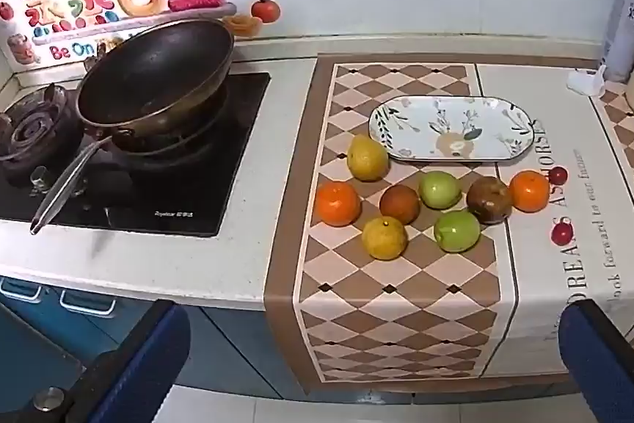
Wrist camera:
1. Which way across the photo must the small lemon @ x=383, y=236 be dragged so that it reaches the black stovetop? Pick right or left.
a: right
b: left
b
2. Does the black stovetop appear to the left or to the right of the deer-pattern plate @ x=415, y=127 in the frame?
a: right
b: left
b
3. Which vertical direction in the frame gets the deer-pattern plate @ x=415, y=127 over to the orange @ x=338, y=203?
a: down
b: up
a
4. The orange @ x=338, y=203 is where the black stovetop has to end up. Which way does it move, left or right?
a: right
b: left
a
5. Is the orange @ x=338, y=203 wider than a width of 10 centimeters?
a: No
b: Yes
a
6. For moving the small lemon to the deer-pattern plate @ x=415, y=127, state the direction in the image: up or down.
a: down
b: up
b
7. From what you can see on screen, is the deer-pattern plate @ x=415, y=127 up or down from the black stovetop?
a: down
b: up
b
